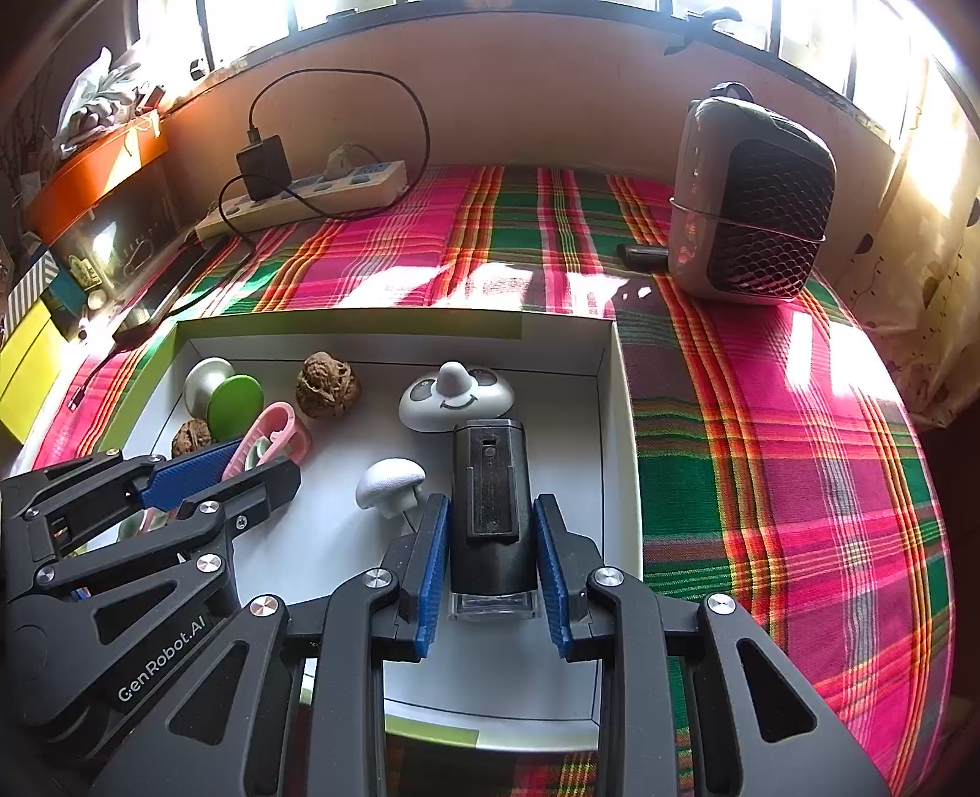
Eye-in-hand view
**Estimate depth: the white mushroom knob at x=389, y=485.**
The camera is 118 mm from the white mushroom knob at x=389, y=485.

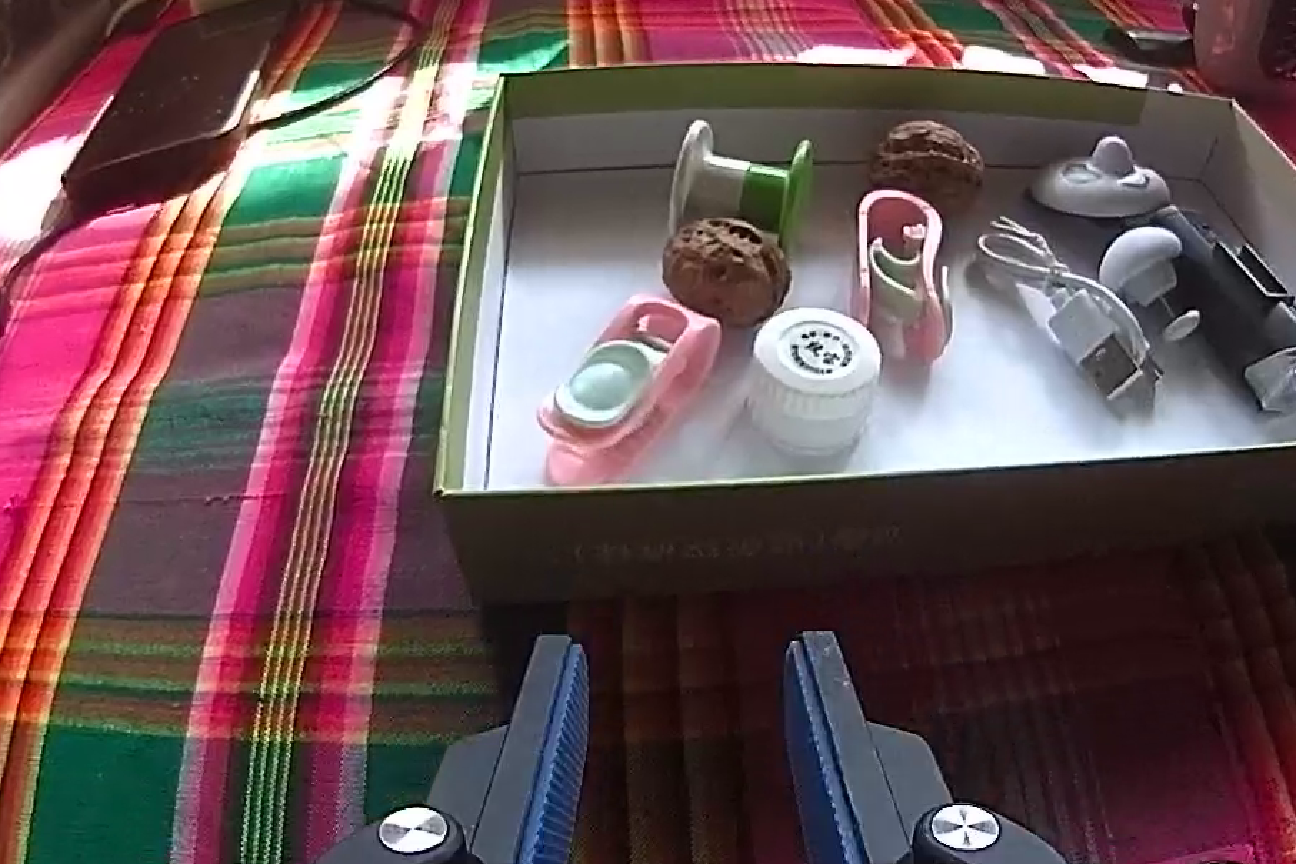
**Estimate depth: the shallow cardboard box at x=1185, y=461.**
The camera is 143 mm from the shallow cardboard box at x=1185, y=461.

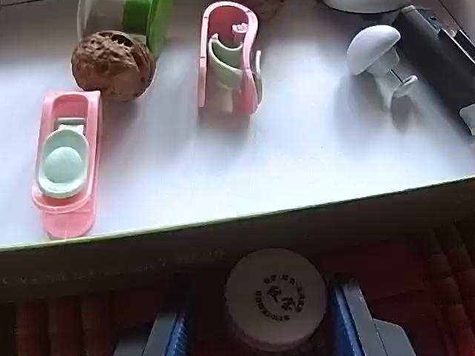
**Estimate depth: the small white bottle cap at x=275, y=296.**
The camera is 113 mm from the small white bottle cap at x=275, y=296.

